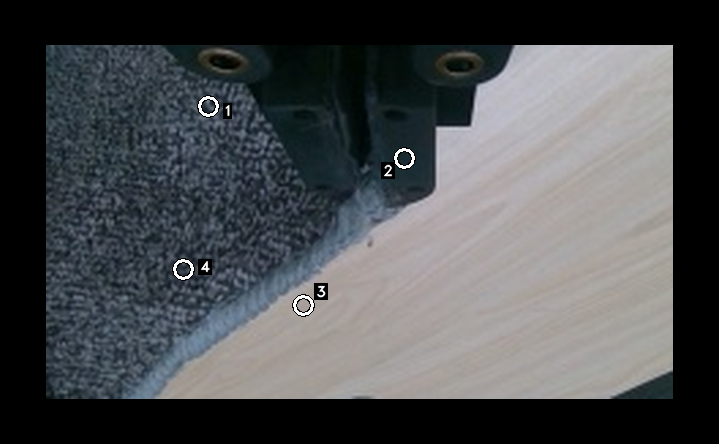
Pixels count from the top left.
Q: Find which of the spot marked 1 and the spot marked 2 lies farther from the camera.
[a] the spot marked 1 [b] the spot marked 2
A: [a] the spot marked 1
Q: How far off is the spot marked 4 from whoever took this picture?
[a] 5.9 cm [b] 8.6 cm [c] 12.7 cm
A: [c] 12.7 cm
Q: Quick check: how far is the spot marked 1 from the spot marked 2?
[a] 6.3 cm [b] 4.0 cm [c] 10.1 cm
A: [a] 6.3 cm
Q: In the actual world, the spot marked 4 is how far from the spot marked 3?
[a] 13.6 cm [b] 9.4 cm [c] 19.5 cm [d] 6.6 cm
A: [c] 19.5 cm
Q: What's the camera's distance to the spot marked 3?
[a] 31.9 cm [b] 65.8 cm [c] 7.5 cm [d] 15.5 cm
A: [a] 31.9 cm
